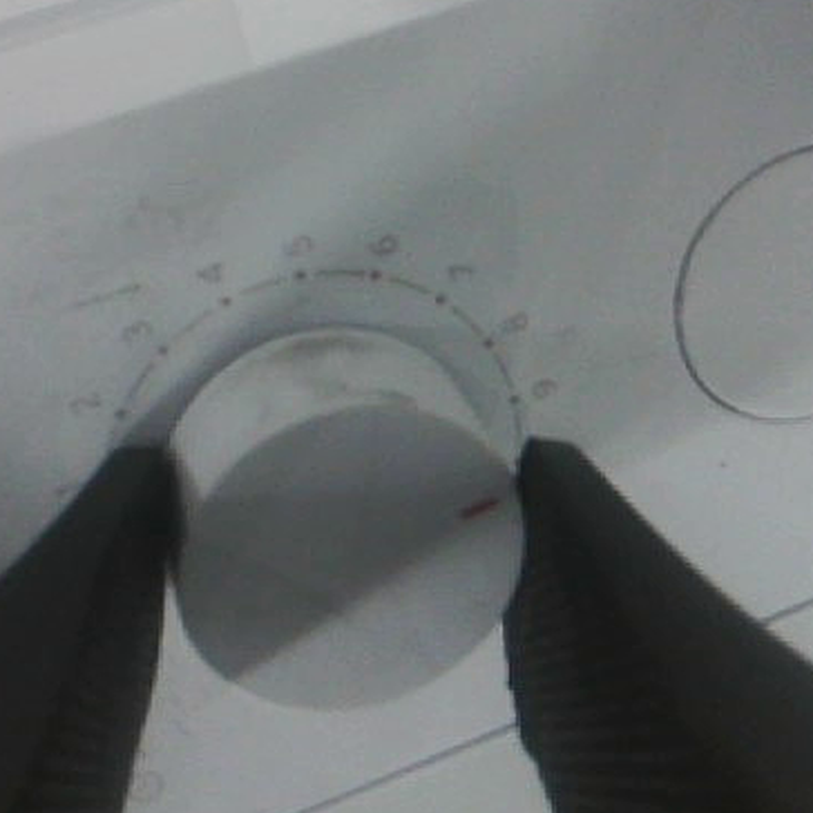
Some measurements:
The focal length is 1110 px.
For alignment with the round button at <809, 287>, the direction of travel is right.
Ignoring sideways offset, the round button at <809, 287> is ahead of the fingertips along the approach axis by 2.2 centimetres.
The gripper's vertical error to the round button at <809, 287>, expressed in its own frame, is 1.9 centimetres up.
